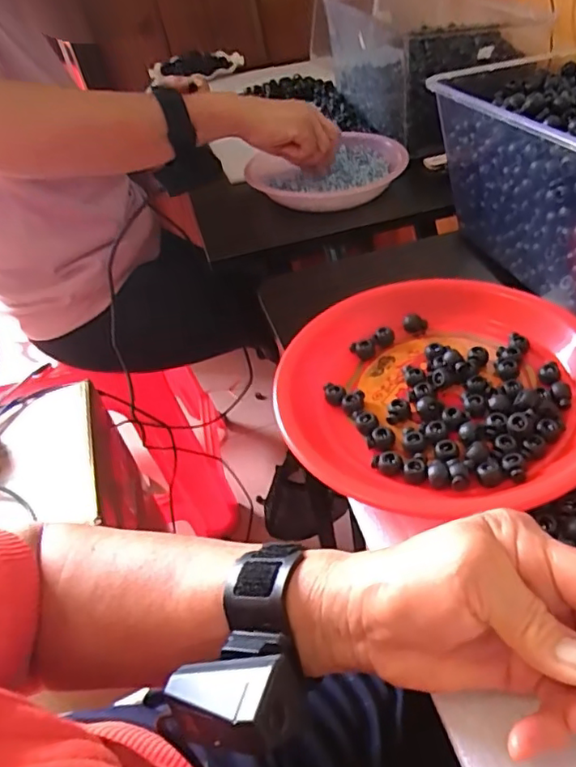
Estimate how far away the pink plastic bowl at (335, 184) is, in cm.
68.0
